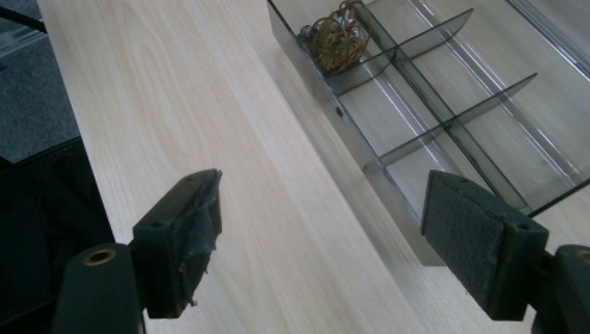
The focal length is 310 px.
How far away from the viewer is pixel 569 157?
0.619 ft

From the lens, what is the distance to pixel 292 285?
176mm

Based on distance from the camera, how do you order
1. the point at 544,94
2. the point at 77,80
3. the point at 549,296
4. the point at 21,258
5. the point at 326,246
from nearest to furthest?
the point at 549,296 < the point at 326,246 < the point at 544,94 < the point at 77,80 < the point at 21,258

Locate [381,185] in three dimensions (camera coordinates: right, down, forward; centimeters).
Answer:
(4.6, 1.0, 16.2)

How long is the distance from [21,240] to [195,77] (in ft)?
0.763

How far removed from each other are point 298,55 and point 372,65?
0.051 metres

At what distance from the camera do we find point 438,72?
21.4cm

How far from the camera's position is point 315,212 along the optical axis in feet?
0.617

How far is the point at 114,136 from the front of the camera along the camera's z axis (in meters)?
0.214

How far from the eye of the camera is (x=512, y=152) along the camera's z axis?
0.630 ft

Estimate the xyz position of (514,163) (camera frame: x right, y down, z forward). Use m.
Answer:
(0.137, -0.002, 0.190)

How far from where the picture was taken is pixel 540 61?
0.690ft

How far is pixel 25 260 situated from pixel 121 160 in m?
0.165

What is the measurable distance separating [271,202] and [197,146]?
6.5 centimetres

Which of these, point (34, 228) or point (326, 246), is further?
point (34, 228)

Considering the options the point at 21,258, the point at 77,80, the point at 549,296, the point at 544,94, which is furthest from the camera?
the point at 21,258

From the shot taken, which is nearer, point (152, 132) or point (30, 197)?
point (152, 132)

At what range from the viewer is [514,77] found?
0.208 m

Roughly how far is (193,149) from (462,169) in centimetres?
17.5

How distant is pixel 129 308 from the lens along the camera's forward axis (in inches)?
2.01

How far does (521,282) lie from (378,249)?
0.376ft

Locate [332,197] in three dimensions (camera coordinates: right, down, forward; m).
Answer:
(0.023, 0.019, 0.190)
